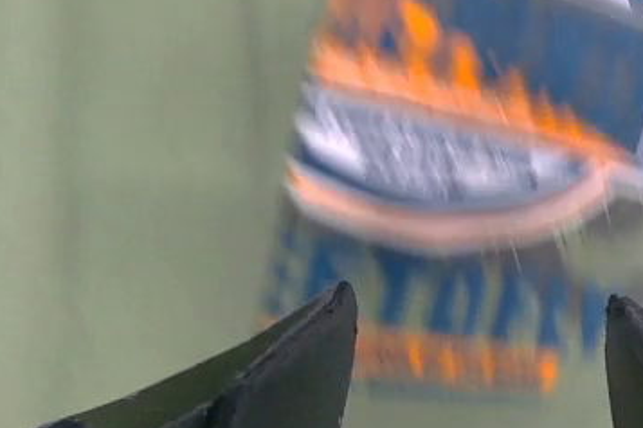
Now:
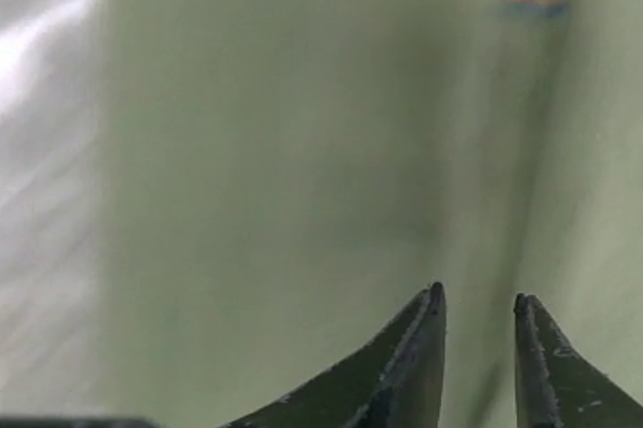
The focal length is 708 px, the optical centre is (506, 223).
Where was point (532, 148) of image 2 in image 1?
hidden
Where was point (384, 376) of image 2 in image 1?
on the gripper
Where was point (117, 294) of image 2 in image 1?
out of view
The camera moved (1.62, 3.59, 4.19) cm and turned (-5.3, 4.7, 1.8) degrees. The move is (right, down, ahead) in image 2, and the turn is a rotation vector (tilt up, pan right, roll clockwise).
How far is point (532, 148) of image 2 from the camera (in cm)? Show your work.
In image 1: hidden, so can't triangulate
Depth ≈ 23.5 cm
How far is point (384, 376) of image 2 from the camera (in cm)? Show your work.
In image 1: it moves with the camera, so can't triangulate
Depth ≈ 9.9 cm
